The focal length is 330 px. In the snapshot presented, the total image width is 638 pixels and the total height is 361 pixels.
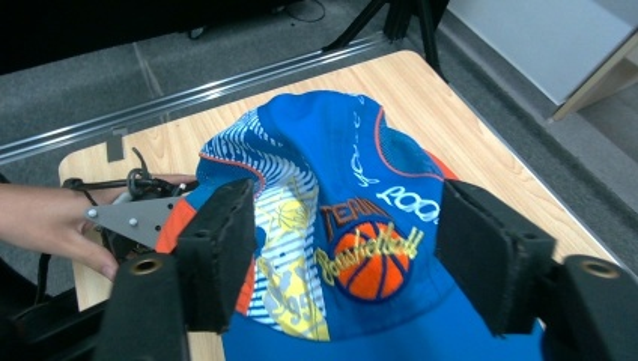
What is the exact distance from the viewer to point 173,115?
1.288 m

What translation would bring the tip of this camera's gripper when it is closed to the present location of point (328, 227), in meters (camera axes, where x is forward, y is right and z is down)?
(0.013, -0.005, 0.012)

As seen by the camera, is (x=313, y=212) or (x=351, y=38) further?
(x=351, y=38)

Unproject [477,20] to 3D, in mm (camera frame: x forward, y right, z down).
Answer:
(1468, 720, -723)

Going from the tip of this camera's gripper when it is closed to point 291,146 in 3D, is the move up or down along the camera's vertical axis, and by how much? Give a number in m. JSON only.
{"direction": "up", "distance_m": 0.021}

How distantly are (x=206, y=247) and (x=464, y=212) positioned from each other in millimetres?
64

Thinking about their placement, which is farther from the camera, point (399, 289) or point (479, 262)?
point (399, 289)

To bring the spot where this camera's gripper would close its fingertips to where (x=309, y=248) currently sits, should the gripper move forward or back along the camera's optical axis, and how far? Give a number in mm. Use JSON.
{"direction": "forward", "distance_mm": 24}

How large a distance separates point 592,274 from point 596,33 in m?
1.468

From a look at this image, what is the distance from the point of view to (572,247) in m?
0.423

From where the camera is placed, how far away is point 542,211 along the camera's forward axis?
17.62 inches

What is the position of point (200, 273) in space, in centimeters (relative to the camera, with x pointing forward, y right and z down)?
(6.9, -2.5, 2.0)

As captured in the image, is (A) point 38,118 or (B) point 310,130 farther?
(A) point 38,118

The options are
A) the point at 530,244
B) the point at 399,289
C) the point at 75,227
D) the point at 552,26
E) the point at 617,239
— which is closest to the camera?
the point at 530,244

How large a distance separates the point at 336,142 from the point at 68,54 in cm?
150.5

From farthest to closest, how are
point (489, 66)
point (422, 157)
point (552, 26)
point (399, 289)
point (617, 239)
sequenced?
point (489, 66) → point (552, 26) → point (617, 239) → point (422, 157) → point (399, 289)

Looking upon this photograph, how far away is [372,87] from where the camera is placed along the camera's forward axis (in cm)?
55.0

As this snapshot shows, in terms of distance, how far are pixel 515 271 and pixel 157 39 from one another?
172.5 cm

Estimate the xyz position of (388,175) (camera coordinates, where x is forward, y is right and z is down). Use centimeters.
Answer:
(17.5, 3.8, -0.3)

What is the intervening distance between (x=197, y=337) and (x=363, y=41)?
1488mm

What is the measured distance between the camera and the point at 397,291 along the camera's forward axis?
12.8cm

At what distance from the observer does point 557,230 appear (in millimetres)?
434

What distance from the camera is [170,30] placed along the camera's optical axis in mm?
1339

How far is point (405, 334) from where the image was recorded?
0.132 m

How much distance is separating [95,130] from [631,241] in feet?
6.332

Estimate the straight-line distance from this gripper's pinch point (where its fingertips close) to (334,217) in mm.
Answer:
14

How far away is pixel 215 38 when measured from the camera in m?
1.500
